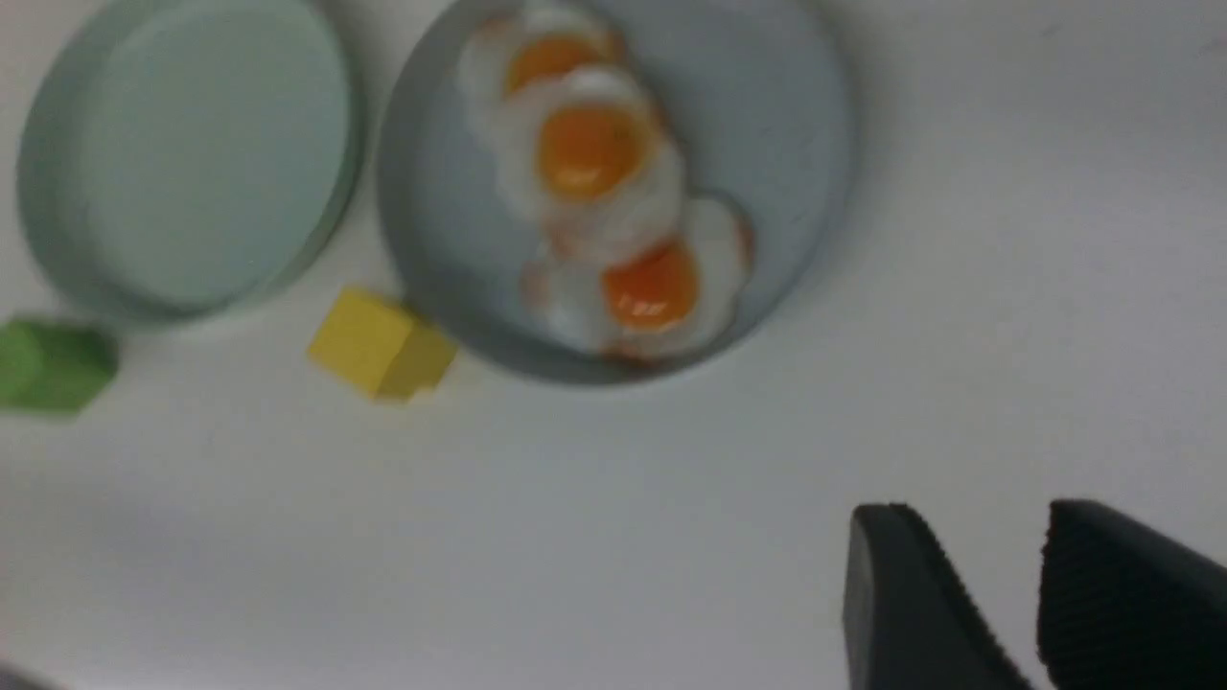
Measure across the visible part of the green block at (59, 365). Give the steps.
Real span ~ 4.2 cm
Edge pixels: (59, 321), (59, 414)
Span in pixels = 414 - 321 = 93 px
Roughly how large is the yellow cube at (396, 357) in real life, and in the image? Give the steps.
Real span ~ 4.9 cm
Edge pixels: (329, 314), (437, 384)
Span in pixels = sqrt((437 - 329)**2 + (384 - 314)**2) = 129 px
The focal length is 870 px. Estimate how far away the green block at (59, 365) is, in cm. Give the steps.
Depth = focal length * real span / span in pixels = 870 * 4.2 / 93 = 39.3 cm
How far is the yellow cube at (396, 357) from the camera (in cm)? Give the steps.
Depth = focal length * real span / span in pixels = 870 * 4.9 / 129 = 33.0 cm
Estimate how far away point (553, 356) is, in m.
0.331
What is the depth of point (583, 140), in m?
0.324
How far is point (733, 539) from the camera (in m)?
0.306
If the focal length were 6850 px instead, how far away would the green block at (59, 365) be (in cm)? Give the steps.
Depth = focal length * real span / span in pixels = 6850 * 4.2 / 93 = 309.4 cm
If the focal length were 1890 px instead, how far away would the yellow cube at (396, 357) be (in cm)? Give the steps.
Depth = focal length * real span / span in pixels = 1890 * 4.9 / 129 = 71.8 cm
